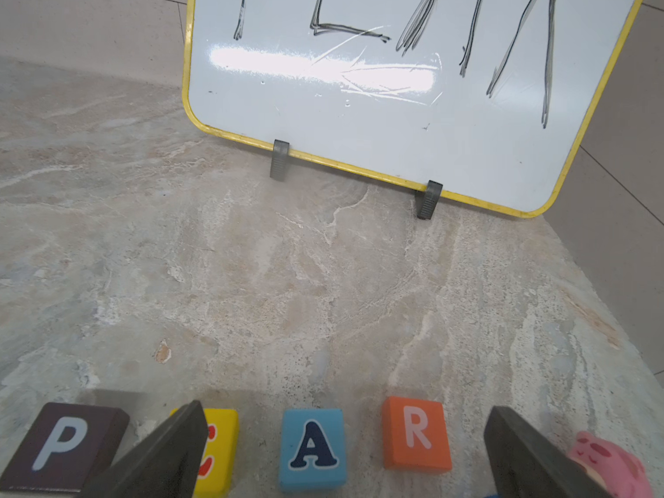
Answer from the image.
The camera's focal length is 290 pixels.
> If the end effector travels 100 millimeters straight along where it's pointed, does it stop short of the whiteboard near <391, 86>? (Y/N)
Y
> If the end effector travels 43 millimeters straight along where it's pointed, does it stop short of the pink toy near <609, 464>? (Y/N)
N
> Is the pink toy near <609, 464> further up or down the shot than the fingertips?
In the shot, the pink toy near <609, 464> appears further down.
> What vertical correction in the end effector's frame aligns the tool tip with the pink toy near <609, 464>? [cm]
You'd move 6.1 centimeters down.
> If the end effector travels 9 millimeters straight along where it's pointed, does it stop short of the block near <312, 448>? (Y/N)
Y
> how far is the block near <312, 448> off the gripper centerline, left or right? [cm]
About 1.5 centimeters left.
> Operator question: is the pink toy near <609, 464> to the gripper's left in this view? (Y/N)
N
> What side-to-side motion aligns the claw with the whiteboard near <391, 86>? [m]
0.039 meters right or so.
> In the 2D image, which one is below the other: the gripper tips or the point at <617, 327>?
The gripper tips appear below the point at <617, 327> in the 2D image.
